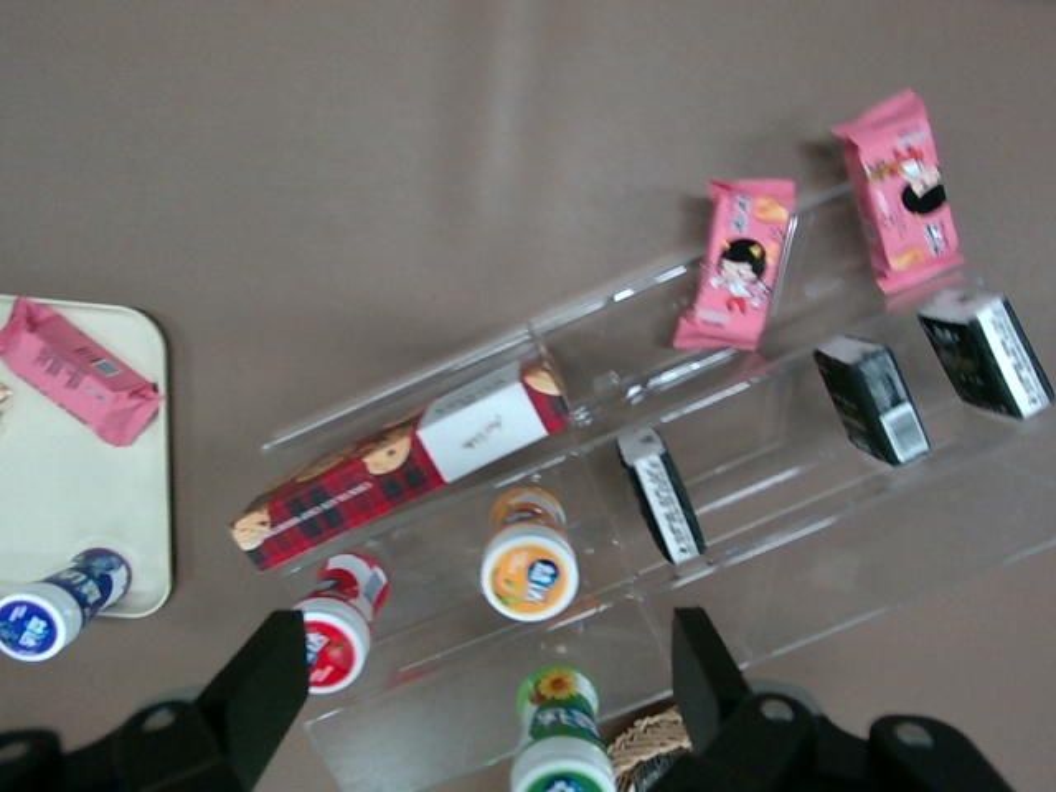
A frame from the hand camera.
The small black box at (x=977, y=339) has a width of 51 millimeters.
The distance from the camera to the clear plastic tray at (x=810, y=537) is 382 millimeters.
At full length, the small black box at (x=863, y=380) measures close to 84 millimeters.
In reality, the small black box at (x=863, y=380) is 42 millimeters wide.
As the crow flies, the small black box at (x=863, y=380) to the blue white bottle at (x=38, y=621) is 587 millimeters.
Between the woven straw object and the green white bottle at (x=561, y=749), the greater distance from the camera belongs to the woven straw object.
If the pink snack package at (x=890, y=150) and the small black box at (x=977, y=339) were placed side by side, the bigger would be the pink snack package.
